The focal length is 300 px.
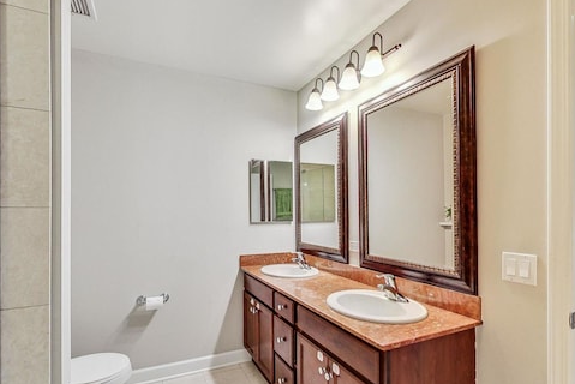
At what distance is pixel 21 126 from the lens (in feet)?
2.52

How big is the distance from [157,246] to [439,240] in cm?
202

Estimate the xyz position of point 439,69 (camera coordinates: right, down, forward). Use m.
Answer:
(0.76, -0.60, 1.56)

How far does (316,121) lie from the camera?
268 cm

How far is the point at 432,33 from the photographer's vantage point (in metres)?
1.63

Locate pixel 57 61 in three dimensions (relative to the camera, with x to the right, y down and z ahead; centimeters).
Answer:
(-63, -35, 84)

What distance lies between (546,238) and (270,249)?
6.75 ft

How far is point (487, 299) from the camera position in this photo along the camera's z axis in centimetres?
130

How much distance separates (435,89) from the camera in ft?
5.25

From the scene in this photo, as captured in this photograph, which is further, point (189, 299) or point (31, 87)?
point (189, 299)

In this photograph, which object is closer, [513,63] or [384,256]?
[513,63]

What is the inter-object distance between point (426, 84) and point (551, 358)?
131 centimetres

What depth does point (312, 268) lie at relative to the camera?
2572 mm

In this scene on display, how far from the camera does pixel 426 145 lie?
166cm

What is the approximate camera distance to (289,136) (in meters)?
2.98

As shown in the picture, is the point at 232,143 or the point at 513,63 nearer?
the point at 513,63

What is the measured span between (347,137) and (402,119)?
1.72ft

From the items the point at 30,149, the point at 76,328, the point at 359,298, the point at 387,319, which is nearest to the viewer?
the point at 30,149

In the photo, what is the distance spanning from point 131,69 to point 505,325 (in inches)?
112

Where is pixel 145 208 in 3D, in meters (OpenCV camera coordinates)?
(-1.12, 0.14, 2.36)

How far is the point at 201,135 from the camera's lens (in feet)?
8.51

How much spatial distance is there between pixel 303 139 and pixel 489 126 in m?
1.67

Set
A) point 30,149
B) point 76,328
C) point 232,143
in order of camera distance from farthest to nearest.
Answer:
1. point 232,143
2. point 76,328
3. point 30,149
